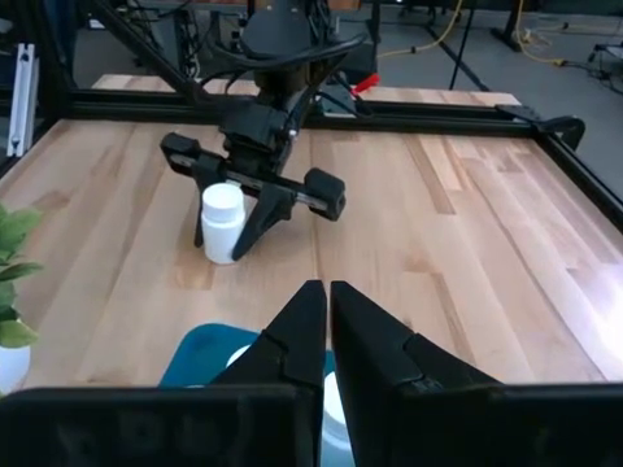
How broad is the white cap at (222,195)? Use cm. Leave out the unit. 3.5
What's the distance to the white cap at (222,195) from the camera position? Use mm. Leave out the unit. 378
